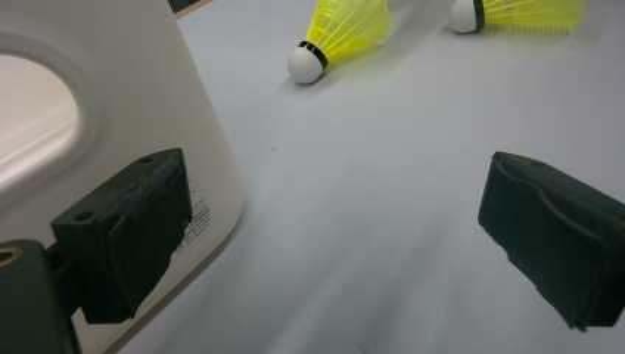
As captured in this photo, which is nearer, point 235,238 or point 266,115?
point 235,238

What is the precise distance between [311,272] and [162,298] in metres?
0.069

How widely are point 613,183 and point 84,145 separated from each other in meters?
0.210

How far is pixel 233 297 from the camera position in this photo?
14.1 centimetres

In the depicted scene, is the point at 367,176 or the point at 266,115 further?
the point at 266,115

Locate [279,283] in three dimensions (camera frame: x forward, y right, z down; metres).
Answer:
(0.141, -0.015, 0.047)

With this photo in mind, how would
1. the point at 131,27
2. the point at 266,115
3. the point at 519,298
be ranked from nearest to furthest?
the point at 131,27
the point at 519,298
the point at 266,115

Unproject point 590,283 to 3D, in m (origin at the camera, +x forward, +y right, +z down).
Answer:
(0.061, 0.053, 0.020)

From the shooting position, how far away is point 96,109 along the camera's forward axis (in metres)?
0.092

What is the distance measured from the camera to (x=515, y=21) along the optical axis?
23.7cm

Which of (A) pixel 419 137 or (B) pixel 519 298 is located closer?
(B) pixel 519 298

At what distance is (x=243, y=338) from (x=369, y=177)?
9.8cm

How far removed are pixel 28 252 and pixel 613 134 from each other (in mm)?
235

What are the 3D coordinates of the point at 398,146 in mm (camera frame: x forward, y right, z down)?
(186, 50, -18)

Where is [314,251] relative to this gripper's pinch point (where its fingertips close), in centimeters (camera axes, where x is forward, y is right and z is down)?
(3.8, -0.9, 3.3)

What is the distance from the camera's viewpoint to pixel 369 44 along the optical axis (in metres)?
0.261

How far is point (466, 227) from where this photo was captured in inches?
5.63

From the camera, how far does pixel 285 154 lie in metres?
0.199

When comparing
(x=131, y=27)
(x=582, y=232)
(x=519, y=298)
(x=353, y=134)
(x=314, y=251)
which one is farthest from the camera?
(x=353, y=134)

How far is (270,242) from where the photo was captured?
15.7 cm

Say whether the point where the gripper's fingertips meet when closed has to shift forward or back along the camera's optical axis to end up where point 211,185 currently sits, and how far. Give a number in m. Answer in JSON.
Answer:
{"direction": "forward", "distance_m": 0.024}

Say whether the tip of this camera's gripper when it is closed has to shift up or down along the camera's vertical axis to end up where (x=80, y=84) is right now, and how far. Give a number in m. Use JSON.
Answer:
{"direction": "up", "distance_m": 0.027}

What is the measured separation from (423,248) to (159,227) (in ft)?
0.356

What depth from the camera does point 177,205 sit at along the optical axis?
8.3cm

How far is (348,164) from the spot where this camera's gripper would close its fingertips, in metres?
0.073

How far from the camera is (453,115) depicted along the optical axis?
0.642ft

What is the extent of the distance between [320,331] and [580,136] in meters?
0.165
